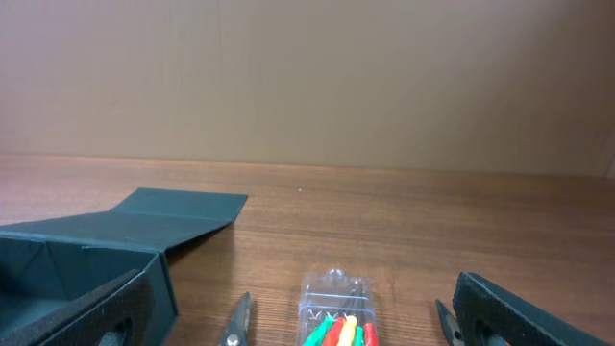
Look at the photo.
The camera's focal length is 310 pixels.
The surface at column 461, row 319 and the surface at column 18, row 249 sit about 38.3 centimetres from each other.
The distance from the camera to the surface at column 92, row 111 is 64.3 centimetres.
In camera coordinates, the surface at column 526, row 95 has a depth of 55.2 centimetres.
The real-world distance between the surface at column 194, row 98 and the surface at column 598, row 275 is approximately 67.0 centimetres.
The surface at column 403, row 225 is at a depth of 45.4 centimetres.
